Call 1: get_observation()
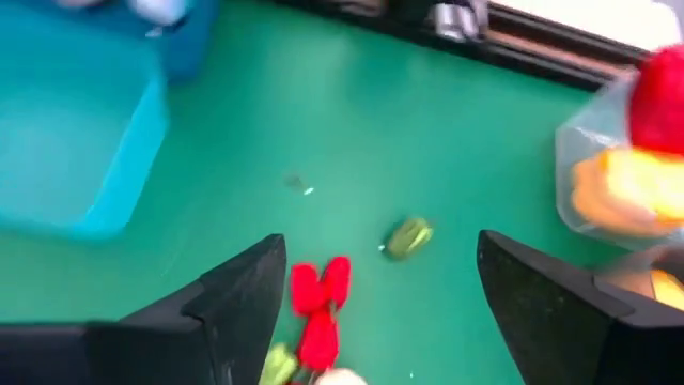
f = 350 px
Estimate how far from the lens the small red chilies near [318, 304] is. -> Around 25.5 centimetres.
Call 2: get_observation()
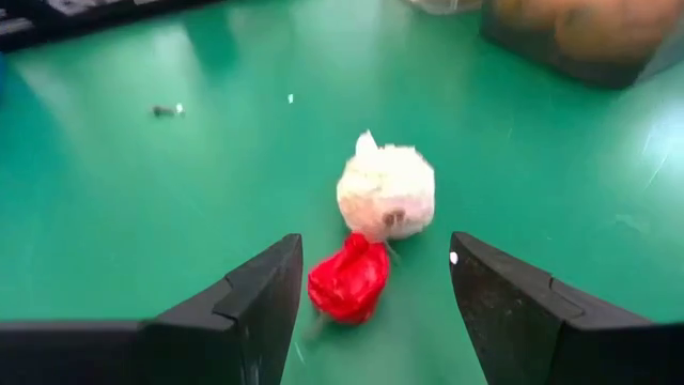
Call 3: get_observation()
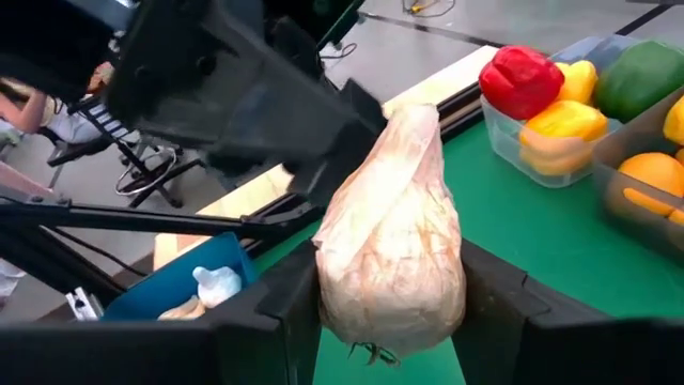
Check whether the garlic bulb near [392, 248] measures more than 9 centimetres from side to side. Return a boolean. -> False
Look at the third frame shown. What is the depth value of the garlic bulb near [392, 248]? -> Estimated at 8.1 centimetres.
